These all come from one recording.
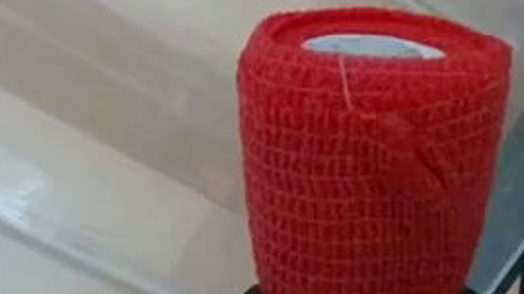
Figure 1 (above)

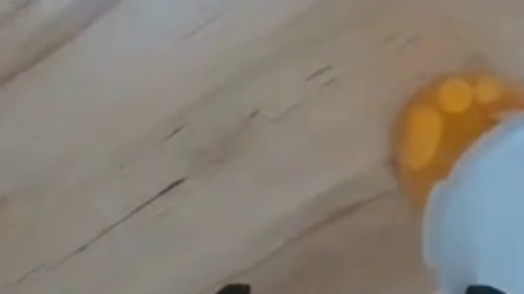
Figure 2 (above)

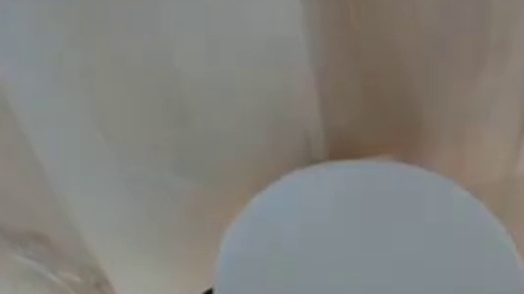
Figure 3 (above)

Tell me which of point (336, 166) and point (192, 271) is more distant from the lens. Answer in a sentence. Point (192, 271) is further away.
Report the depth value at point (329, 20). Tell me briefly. 9.1 centimeters or so.
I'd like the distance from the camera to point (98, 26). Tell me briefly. Roughly 8.7 centimeters.
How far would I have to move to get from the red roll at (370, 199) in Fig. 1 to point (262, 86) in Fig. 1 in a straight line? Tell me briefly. Roughly 2.0 centimeters in a straight line.
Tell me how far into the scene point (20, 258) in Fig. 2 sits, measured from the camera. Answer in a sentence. It's roughly 18.1 centimeters from the lens.
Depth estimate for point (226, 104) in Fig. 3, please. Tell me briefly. About 9.7 centimeters.
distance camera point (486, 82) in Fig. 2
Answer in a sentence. Point (486, 82) in Fig. 2 sits about 16.1 centimeters away.
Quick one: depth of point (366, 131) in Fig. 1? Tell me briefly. 7.6 centimeters from the camera.
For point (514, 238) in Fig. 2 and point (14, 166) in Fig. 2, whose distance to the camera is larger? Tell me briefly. Looks like point (14, 166) in Fig. 2.
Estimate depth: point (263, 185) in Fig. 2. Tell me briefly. Estimated at 17.3 centimeters.
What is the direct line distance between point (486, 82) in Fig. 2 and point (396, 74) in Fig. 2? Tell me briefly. Looks like 2.3 centimeters.
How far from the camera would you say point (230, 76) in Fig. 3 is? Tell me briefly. About 9.4 centimeters from the camera.
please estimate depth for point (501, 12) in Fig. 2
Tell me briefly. About 15.9 centimeters from the camera.
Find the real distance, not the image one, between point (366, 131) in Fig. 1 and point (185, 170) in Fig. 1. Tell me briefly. Straight line: 13.1 centimeters.
